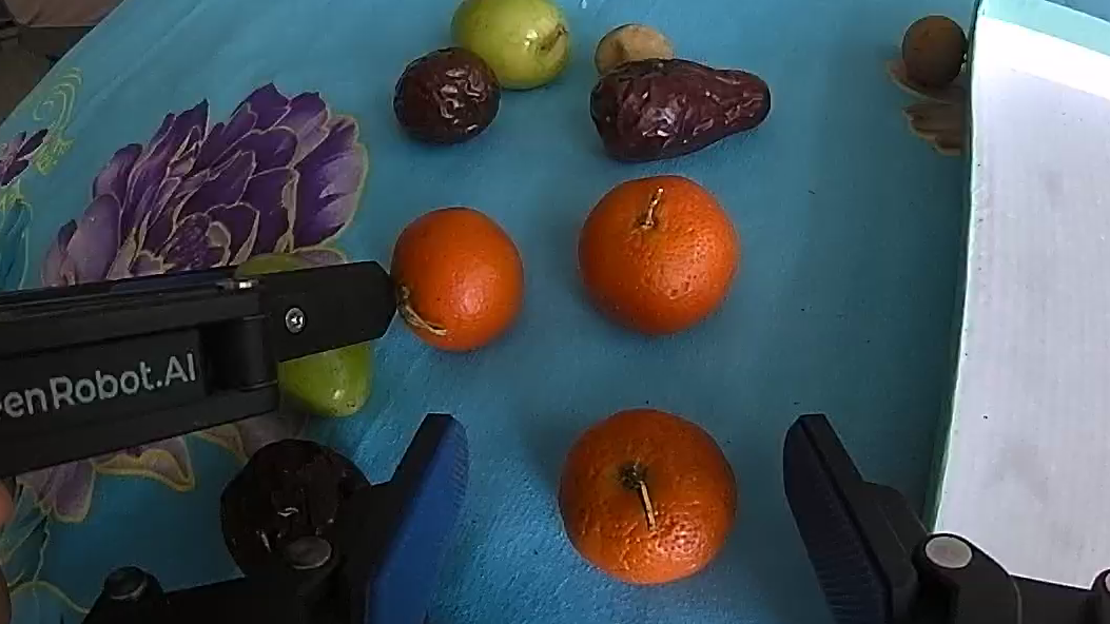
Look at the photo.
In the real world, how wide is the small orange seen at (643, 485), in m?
0.034 m, roughly.
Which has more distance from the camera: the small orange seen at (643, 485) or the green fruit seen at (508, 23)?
I'd go with the green fruit.
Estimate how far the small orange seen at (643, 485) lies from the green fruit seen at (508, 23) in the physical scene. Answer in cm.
Roughly 16.0 cm.
